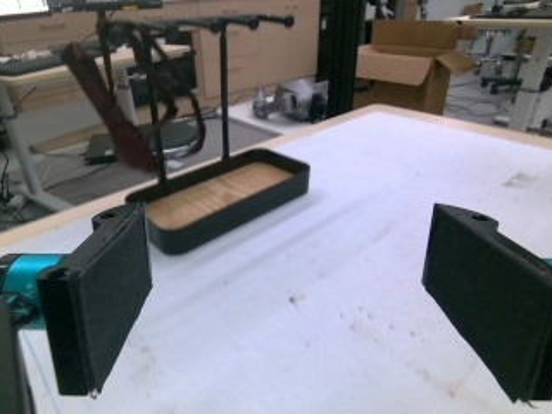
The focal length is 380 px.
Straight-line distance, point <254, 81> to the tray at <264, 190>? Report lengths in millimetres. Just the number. 3102
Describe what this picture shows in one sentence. An open two-jaw gripper faces a white tabletop with a black stand that has dark reddish, strap-like items hanging from it, with a cardboard box and office furniture in the background.
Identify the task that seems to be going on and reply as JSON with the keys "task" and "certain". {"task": "hanging items on or removing them from a black stand", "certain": false}
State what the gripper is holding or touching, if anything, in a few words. Nothing; the jaws are open
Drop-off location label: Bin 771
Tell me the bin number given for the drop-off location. The drop-off location is bin 771.
